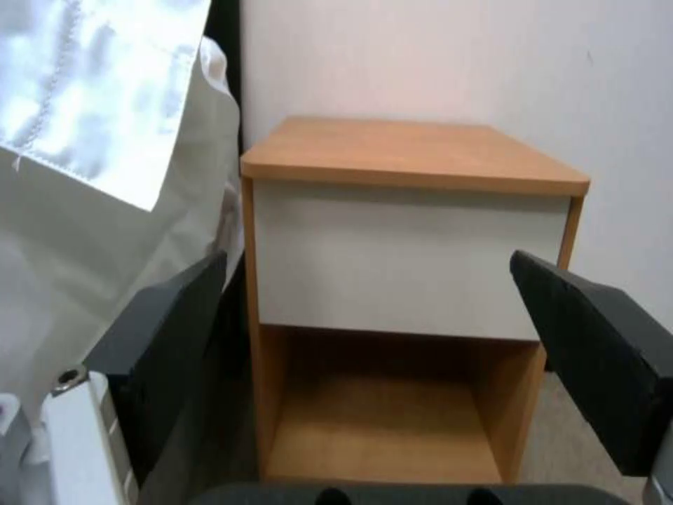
[request] Give the depth of the spot at pixel x=581, y=74 relative to the camera. Answer in millimeters. Just the number.
[reply] 640
[request] Let me know the depth of the spot at pixel x=19, y=228. Answer in millimeters. Just the number.
[reply] 147
[request] distance the spot at pixel x=19, y=228 and the spot at pixel x=385, y=102
Answer in millimeters. Just the number.
[reply] 611
[request] Looking at this photo, what's the depth of the spot at pixel x=346, y=344 (millimeters)? Just the number.
[reply] 769
[request] Work out how far the spot at pixel x=385, y=102 is from the camera's viewpoint. Answer in millimeters. Just the number.
[reply] 670
[request] For this image, determine the depth of the spot at pixel x=647, y=217. Answer in millimeters. Just the number.
[reply] 714
[request] Would the spot at pixel x=628, y=247 be more than 2000 mm from the camera in this shot?
[reply] No
